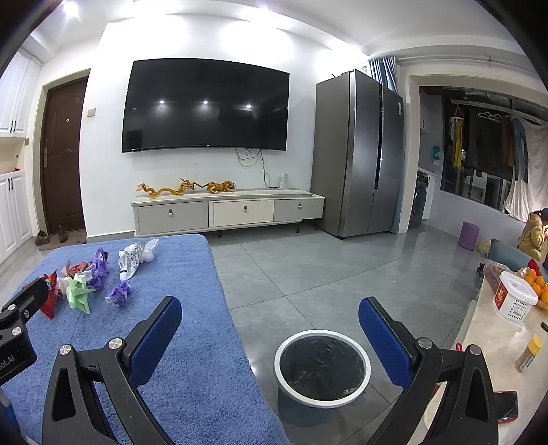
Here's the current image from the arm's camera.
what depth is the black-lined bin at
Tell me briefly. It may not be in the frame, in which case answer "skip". Approximately 0.57 meters.
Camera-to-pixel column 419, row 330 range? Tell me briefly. Its depth is about 0.83 meters.
